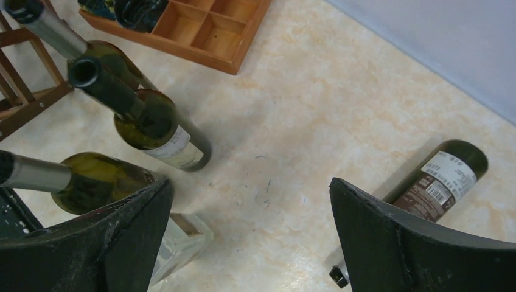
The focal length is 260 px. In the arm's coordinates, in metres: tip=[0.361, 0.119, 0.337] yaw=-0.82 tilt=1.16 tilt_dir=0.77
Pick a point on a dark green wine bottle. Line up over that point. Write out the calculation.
Dark green wine bottle: at (154, 128)
Where the gripper would land: (261, 212)
Offset right in the image ~ -0.116 m
Offset up in the image ~ 0.082 m
Image right, in the arm's axes = (cos(yaw), sin(yaw)) = (cos(-0.82), sin(-0.82)) = (0.682, -0.731)
Image up, in the arm's axes = (-sin(yaw), cos(yaw)) = (0.731, 0.682)
Move = offset right * image right + offset up * image up = -0.116 * (0.682, -0.731) + 0.082 * (0.731, 0.682) = (-0.019, 0.141) m
Target = tip + move = (0.361, 0.119) + (-0.019, 0.141) = (0.342, 0.260) m
Length of the move = sqrt((-0.019)**2 + 0.141**2) = 0.142 m
Lined up to begin with (within 0.02 m)? 0.142 >= 0.02, so no
